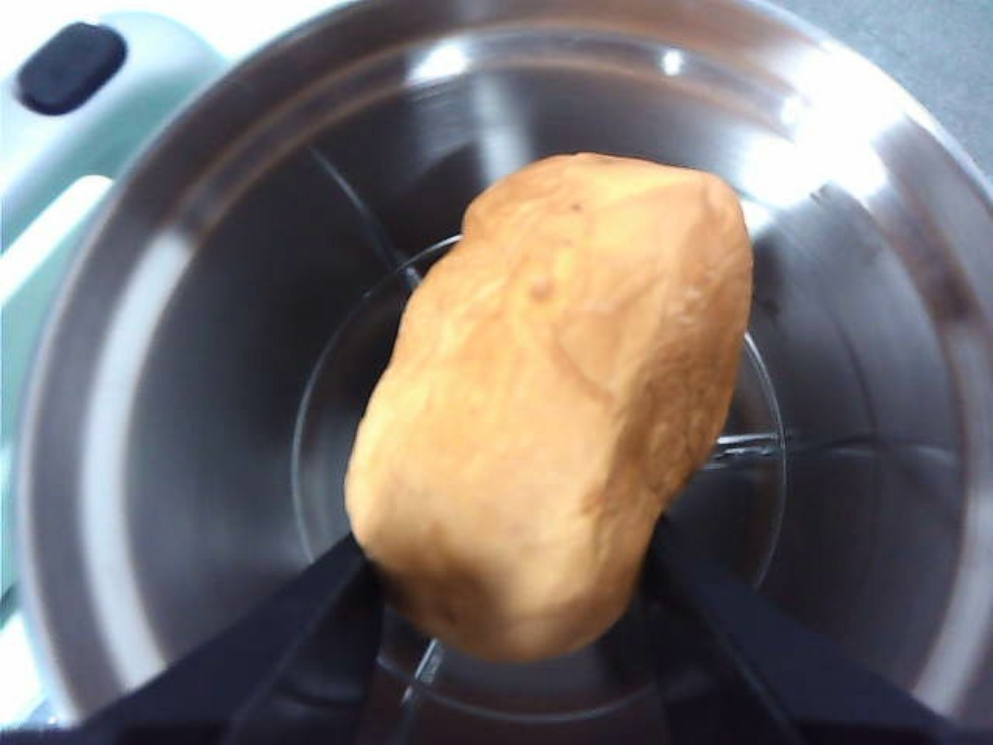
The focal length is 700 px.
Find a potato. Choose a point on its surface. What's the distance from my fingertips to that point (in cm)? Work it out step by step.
Where the fingertips would meet: at (514, 538), depth ≈ 12.3 cm
Potato: at (553, 395), depth ≈ 8.4 cm
Ahead = object depth − fingertip depth = 8.4 − 12.3 = -3.9 cm
Right of the fingertips ≈ 0.4 cm
Down from the fingertips ≈ -2.7 cm
Total distance = √(ahead² + right² + down²) = √((-3.9)² + 0.4² + (-2.7)²) = 4.8 cm
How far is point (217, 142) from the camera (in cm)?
12.5
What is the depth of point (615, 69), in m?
0.134
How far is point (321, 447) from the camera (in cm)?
16.4
